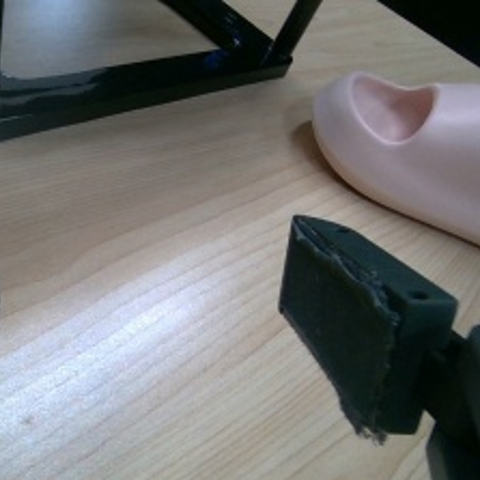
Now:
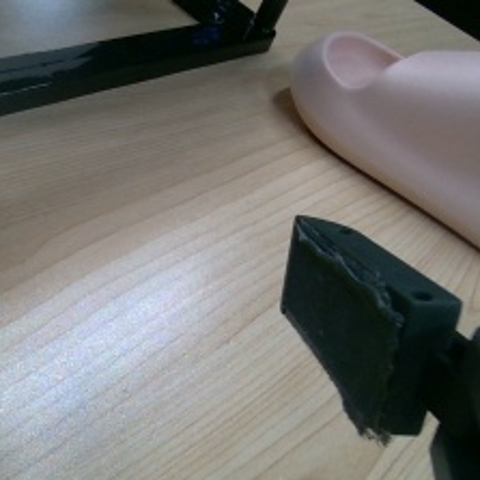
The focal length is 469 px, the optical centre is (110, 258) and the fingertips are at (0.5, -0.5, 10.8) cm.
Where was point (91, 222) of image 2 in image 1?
[123, 236]
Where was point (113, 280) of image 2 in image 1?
[145, 292]
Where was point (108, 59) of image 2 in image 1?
[135, 81]
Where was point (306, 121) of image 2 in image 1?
[322, 147]
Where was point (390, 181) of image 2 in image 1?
[405, 208]
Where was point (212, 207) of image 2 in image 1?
[235, 225]
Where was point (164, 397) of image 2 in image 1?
[195, 404]
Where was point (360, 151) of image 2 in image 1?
[375, 177]
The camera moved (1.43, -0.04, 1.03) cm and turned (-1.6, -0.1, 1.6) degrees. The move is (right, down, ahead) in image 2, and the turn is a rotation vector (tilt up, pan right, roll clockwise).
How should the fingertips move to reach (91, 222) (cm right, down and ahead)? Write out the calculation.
In image 1: (123, 236)
Lens distortion: small
With the camera's turn undone = (123, 236) rotated by (1.6, 0.1, -1.6) degrees = (123, 222)
Parallax in x = 123 - 91 = 32 px
Pixels from centre = 123 - 110 = 13 px
Depth = (focal length * move right - pixels from centre * move ahead) / parallax = (469 * 1.43 - 13 * 1.03) / 32 = (670.67 - 13.39) / 32 = 657.28 / 32 = 20.5 cm
Right of the camera = (x - centre x) * depth / focal length = (91 - 110) * 20.5 / 469 = -0.8 cm
Down from the camera = (y - centre y) * depth / focal length = (222 - 258) * 20.5 / 469 = -1.6 cm
From the fingertips = (right, down, depth) - fingertips = (-0.8, -1.6, 20.5) - (0.5, -0.5, 10.8) = (-1.3, -1.1, 9.7) cm
Would closing now pinch that exact spot? no
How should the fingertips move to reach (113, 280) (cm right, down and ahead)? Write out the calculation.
In image 1: (145, 292)
Lens distortion: small
With the camera's turn undone = (145, 292) rotated by (1.6, 0.1, -1.6) degrees = (147, 278)
Parallax in x = 147 - 113 = 34 px
Pixels from centre = 147 - 110 = 37 px
Depth = (focal length * move right - pixels from centre * move ahead) / parallax = (469 * 1.43 - 37 * 1.03) / 34 = (670.67 - 38.11) / 34 = 632.56 / 34 = 18.6 cm
Right of the camera = (x - centre x) * depth / focal length = (113 - 110) * 18.6 / 469 = 0.1 cm
Down from the camera = (y - centre y) * depth / focal length = (280 - 258) * 18.6 / 469 = 0.9 cm
From the fingertips = (right, down, depth) - fingertips = (0.1, 0.9, 18.6) - (0.5, -0.5, 10.8) = (-0.4, 1.4, 7.8) cm
Would closing now pinch that exact spot? no
